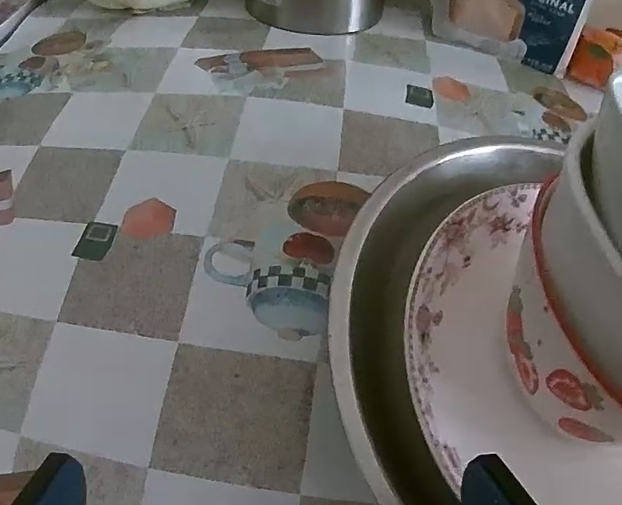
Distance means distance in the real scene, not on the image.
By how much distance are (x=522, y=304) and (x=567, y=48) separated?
332 millimetres

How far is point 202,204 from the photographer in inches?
10.67

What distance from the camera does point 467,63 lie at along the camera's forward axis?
15.14 inches

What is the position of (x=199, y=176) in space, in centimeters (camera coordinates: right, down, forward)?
(-6.5, -4.6, 28.3)

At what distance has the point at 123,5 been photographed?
1.248ft

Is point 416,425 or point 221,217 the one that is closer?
point 416,425

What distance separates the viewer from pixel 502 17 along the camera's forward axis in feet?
1.201

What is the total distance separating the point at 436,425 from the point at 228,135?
220 millimetres

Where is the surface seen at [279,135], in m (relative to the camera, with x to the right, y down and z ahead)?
(-0.019, -0.075, 0.307)

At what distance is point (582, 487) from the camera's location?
0.544 feet

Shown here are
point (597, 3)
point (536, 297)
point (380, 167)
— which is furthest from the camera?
point (597, 3)

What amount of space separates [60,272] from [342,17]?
302mm

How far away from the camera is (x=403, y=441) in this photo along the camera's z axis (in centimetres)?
14.9

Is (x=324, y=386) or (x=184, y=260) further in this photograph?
(x=184, y=260)

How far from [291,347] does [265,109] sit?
0.568ft

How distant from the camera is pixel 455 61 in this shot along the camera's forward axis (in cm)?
38.3

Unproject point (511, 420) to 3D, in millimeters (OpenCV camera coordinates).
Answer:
(86, 67, 184)

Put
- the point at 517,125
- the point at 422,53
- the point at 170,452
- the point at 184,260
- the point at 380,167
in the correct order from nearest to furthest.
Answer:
the point at 170,452
the point at 184,260
the point at 380,167
the point at 517,125
the point at 422,53

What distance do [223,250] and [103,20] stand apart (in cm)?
29.8

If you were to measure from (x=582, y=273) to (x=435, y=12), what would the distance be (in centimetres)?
35.9

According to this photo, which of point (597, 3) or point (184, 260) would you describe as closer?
point (184, 260)

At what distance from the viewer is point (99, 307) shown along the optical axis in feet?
0.749

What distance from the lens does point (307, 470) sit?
0.633 feet
